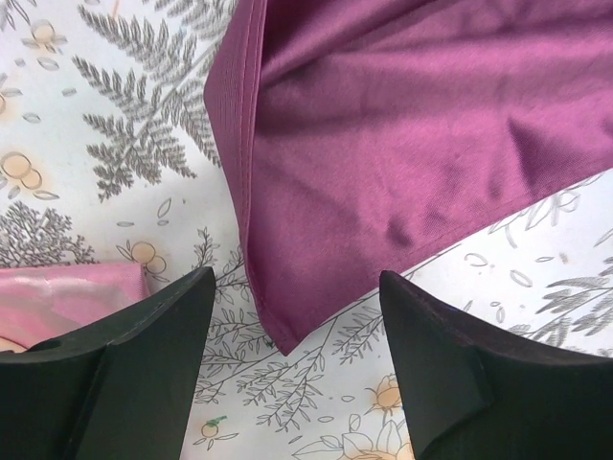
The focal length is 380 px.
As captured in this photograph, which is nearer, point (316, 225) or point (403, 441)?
point (316, 225)

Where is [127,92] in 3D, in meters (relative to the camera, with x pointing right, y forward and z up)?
(-0.067, 0.145, 0.055)

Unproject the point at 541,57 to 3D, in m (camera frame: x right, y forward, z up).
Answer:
(0.098, 0.150, 0.071)

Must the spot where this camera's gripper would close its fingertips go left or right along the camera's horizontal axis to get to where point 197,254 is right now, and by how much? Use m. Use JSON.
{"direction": "left", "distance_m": 0.042}

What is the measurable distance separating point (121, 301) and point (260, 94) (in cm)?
9.8

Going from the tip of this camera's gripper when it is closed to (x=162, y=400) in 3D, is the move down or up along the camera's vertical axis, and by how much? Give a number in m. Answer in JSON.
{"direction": "down", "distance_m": 0.025}

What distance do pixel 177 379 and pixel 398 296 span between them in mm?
72

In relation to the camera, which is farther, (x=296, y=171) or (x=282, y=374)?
(x=282, y=374)

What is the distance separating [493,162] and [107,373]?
0.159 metres

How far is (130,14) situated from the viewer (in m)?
0.139

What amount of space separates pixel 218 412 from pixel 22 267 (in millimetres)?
107

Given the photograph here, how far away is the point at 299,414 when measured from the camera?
0.184 meters

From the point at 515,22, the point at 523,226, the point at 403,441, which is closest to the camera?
the point at 515,22

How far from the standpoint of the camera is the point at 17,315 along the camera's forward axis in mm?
145

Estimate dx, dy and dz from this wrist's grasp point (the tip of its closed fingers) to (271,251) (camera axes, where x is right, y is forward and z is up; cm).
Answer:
(-1.0, 1.2, 1.0)

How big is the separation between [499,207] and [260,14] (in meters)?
0.126

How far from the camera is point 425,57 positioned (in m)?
0.148

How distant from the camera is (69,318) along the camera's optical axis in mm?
147

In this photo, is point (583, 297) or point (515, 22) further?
point (583, 297)

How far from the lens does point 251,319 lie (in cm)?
17.0

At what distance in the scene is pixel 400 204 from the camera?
0.160 metres

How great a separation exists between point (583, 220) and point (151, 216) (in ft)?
0.626

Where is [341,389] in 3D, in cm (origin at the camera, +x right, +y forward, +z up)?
(2.1, 18.1, -7.6)

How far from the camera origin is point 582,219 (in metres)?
0.168

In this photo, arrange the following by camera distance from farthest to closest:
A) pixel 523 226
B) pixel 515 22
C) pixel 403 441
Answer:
pixel 403 441 → pixel 523 226 → pixel 515 22

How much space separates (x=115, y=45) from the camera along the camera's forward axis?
14.1 centimetres

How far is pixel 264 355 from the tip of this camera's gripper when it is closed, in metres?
0.049
